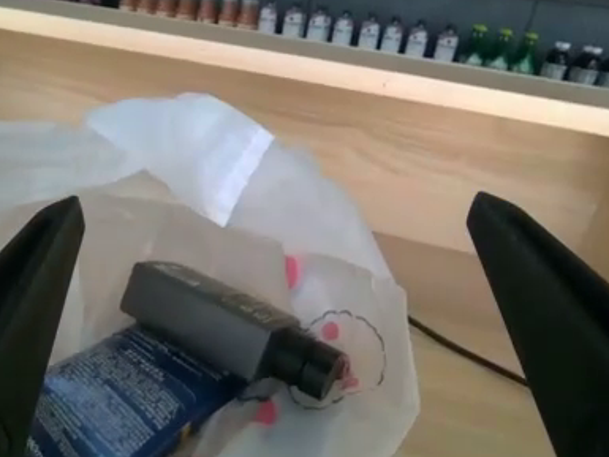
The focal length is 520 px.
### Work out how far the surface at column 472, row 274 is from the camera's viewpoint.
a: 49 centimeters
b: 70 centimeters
a

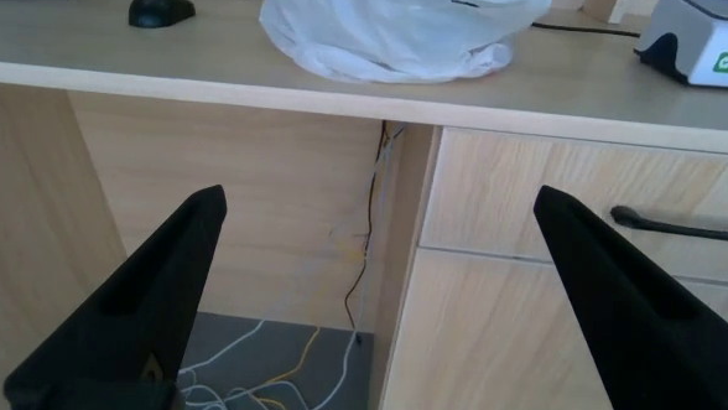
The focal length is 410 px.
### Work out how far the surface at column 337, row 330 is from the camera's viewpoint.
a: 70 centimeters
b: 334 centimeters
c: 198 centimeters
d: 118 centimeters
d

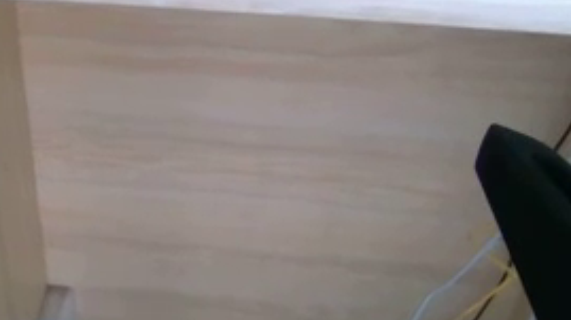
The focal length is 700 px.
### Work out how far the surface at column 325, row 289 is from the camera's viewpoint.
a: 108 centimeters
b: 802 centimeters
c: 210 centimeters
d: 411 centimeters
a

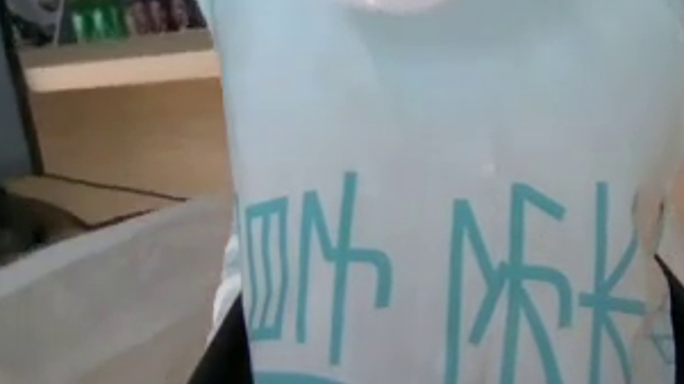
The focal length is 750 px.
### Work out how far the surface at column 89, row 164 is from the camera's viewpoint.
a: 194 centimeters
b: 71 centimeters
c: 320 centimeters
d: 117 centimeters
b

